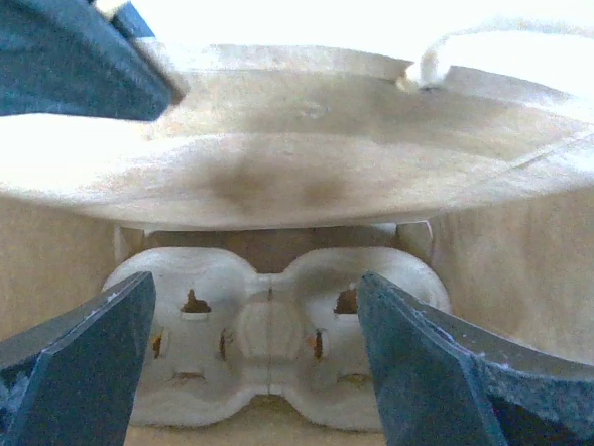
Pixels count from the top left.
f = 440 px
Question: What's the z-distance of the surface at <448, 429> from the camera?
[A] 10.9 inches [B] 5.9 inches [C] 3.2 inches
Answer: [C]

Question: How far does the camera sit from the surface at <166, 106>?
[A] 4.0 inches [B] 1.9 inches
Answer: [A]

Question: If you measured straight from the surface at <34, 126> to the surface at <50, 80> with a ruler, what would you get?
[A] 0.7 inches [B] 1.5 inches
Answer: [B]

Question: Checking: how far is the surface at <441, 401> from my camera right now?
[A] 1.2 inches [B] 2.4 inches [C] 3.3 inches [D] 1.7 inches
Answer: [C]

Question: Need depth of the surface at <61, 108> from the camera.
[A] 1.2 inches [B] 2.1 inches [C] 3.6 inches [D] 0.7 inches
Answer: [C]

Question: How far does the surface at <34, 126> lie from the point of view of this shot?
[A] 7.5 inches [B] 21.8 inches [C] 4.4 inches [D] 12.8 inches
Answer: [C]

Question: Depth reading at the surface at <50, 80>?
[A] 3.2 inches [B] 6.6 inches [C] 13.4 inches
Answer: [A]

